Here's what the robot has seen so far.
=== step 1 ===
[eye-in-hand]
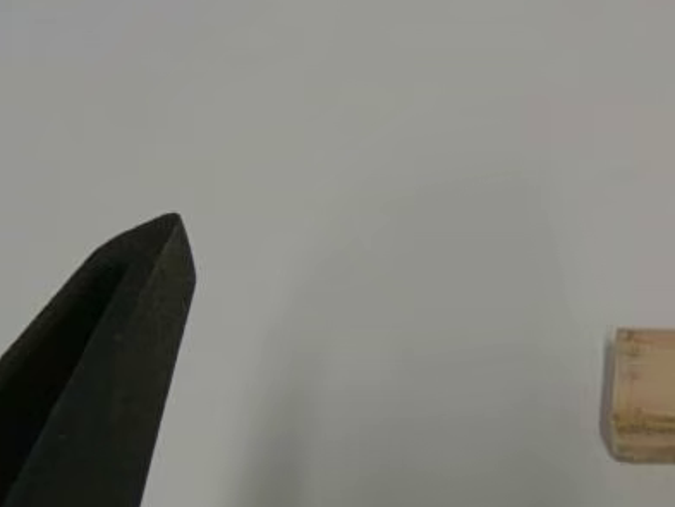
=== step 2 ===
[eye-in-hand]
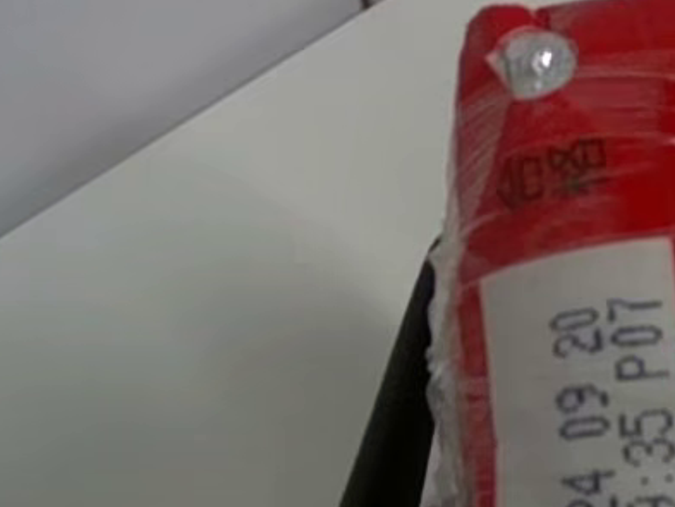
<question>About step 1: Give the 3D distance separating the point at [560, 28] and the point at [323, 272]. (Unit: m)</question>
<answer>0.141 m</answer>
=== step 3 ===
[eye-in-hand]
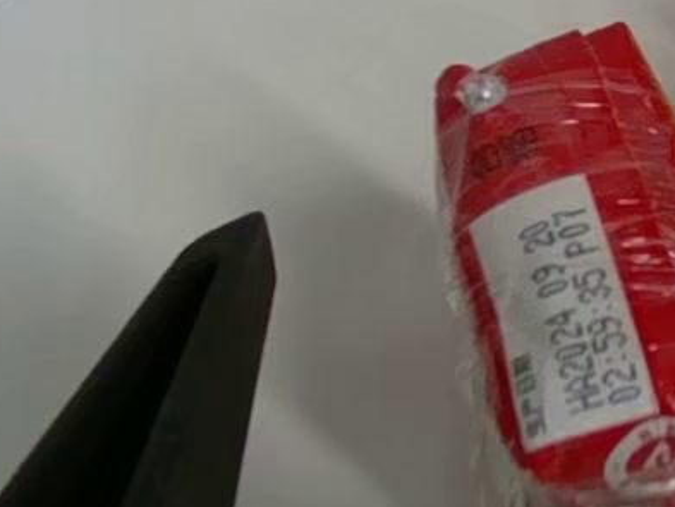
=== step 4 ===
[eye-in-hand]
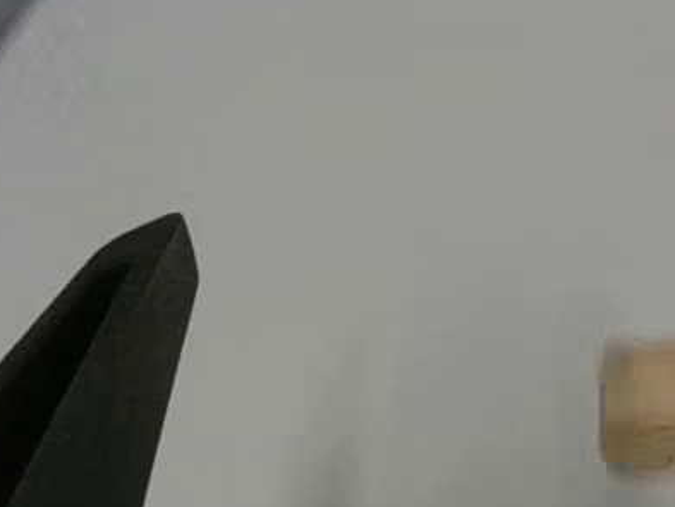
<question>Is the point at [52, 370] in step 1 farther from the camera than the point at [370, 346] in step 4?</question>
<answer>No</answer>
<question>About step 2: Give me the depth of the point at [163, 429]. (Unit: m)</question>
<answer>0.260 m</answer>
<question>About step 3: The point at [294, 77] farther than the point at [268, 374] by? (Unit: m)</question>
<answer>0.037 m</answer>
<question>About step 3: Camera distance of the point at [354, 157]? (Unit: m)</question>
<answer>0.241 m</answer>
